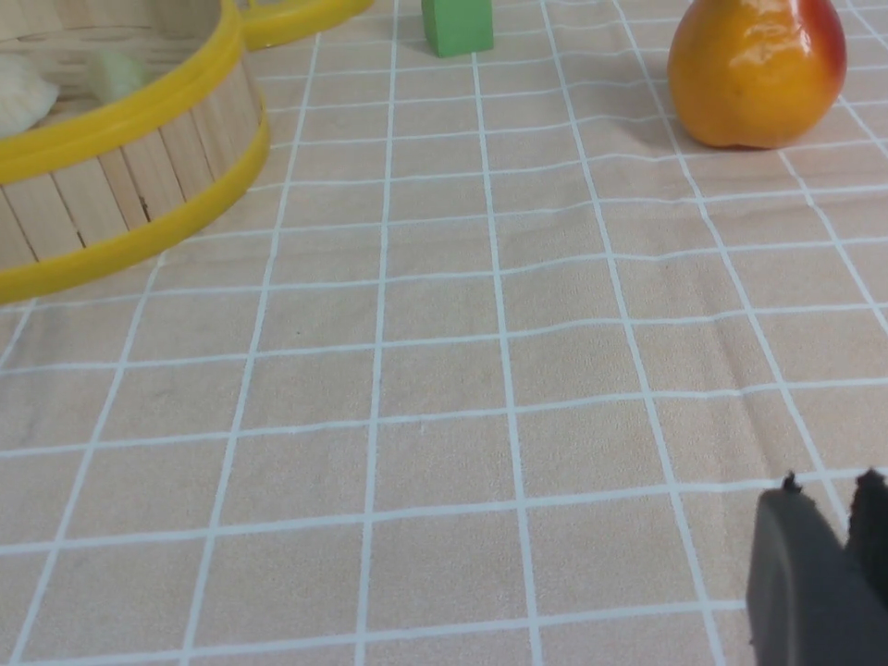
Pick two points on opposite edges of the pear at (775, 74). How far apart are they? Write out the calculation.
Actual span ≈ 7.7 cm
Edge pixels: (667, 74), (845, 74)
Apparent span = 845 − 667 = 178 px
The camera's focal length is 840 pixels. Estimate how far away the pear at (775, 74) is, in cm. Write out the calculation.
Depth = focal length × actual span ÷ apparent span = 840 × 7.7 ÷ 178 = 36.3 cm
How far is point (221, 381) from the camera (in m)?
0.314
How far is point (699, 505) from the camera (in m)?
0.262
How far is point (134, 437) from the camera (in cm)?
29.7
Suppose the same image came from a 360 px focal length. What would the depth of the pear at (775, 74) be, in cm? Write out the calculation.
Depth = focal length × actual span ÷ apparent span = 360 × 7.7 ÷ 178 = 15.6 cm
